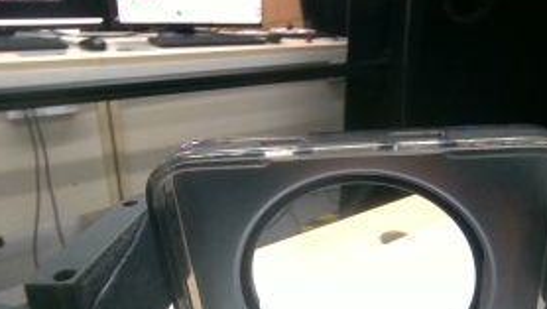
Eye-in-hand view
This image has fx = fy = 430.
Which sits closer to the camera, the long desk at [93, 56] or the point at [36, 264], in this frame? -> The long desk at [93, 56]
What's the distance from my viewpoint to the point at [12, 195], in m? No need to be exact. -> Around 1.3 meters
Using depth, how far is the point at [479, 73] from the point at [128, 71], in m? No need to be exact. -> Around 1.2 meters
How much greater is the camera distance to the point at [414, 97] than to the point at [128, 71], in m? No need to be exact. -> Around 0.3 meters
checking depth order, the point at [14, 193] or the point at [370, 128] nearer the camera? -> The point at [14, 193]
